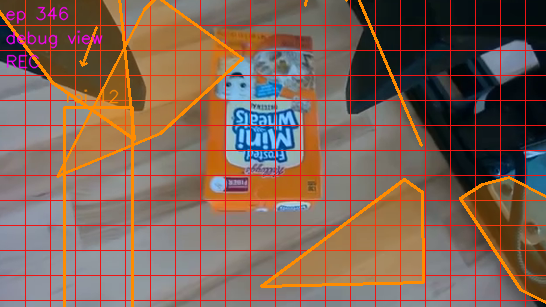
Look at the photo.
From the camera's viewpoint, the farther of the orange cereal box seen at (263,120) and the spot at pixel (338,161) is the spot at pixel (338,161).
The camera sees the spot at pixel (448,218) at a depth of 22.5 centimeters.
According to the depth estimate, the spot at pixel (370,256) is 20.8 centimeters from the camera.
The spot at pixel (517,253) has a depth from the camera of 20.3 centimeters.
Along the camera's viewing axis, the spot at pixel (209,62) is 23.7 centimeters out.
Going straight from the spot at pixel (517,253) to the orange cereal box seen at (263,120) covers 20.5 centimeters.
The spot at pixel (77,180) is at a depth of 19.7 centimeters.
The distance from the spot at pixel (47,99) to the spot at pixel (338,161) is 22.9 centimeters.
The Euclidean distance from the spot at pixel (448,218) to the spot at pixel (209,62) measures 23.2 centimeters.
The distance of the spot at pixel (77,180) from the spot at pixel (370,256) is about 21.6 centimeters.
